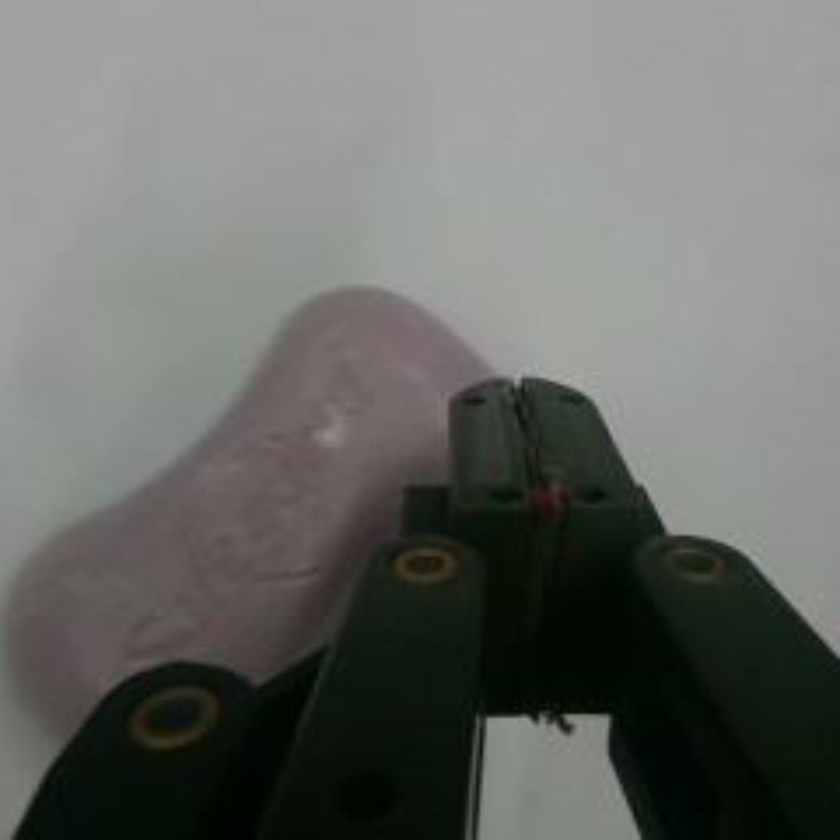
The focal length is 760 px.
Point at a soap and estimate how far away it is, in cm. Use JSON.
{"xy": [246, 509], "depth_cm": 13.8}
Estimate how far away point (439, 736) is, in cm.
5.6
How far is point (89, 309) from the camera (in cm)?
16.3
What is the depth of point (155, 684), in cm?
6.4
